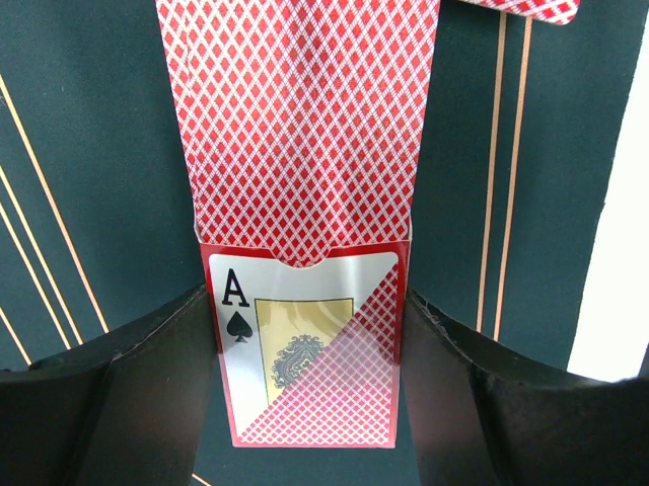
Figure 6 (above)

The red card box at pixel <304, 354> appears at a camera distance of 5 in.
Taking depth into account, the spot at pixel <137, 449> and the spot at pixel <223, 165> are 3 in apart.
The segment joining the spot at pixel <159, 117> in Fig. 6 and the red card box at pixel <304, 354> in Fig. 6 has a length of 4 in.
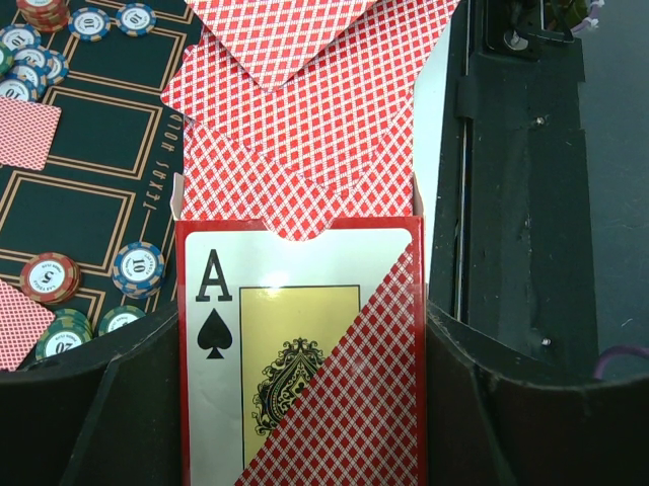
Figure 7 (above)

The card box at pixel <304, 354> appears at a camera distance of 4 in.
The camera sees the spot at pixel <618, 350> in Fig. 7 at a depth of 15 in.
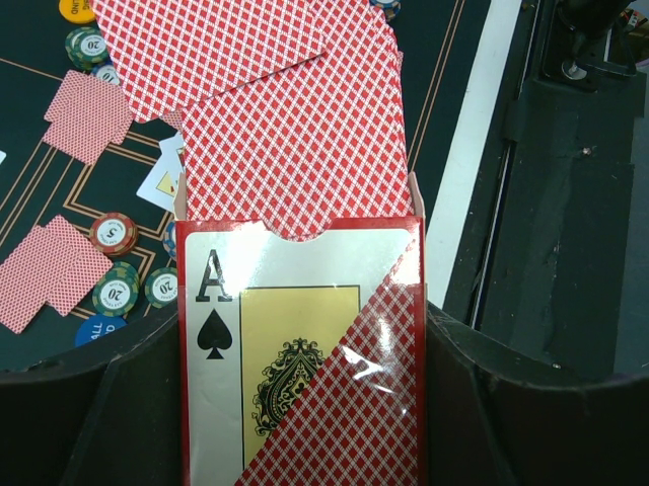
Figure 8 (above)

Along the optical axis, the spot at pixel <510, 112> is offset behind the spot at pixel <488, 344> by 14 in.
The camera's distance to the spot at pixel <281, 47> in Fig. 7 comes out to 4 in.
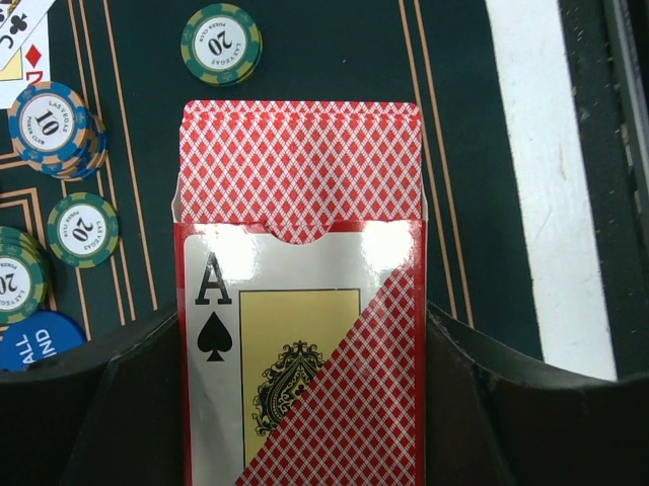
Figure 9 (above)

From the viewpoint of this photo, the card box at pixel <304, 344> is 4 in away.
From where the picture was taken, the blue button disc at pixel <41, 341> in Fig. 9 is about 8 in away.
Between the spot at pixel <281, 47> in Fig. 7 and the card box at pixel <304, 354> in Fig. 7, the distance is 3 in.
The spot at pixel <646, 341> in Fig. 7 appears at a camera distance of 15 in.
